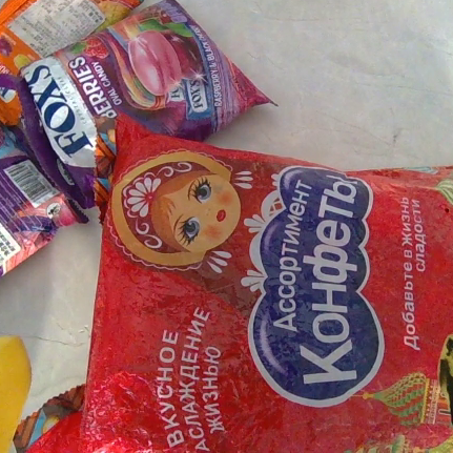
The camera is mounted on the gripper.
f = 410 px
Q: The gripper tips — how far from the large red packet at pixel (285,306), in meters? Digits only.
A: 0.102
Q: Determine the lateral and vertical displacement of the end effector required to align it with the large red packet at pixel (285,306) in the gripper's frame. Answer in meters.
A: 0.025 to the right, 0.055 down
